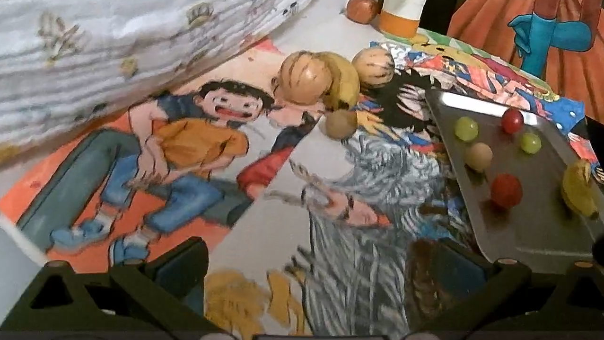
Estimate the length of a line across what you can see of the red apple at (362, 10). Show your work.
Physical size ≈ 6.8 cm
Edges: (346, 3), (377, 16)
Size in the image = √((377 − 346)² + (16 − 3)²) = 34 px
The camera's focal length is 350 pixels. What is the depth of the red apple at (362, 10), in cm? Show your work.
Distance = focal length × physical size / size in the image = 350 × 6.8 / 34 = 70.0 cm
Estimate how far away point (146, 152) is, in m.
0.239
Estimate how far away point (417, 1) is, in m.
0.599
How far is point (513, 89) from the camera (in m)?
0.469
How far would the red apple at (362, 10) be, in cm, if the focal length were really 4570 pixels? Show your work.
Distance = focal length × physical size / size in the image = 4570 × 6.8 / 34 = 914.0 cm
